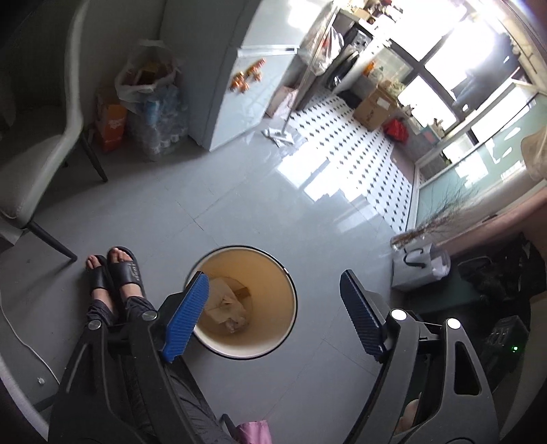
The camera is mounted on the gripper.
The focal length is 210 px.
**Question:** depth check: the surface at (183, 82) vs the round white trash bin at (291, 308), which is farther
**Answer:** The surface at (183, 82).

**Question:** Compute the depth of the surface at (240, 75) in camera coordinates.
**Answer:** The depth is 68.3 cm.

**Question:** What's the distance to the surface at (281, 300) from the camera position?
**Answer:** It's roughly 47.1 cm from the lens.

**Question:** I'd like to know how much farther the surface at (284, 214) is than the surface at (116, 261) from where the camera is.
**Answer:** My estimate is 48.3 cm.

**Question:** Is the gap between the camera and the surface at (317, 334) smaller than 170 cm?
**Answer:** Yes

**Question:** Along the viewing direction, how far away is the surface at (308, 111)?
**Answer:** 161.3 cm, roughly.

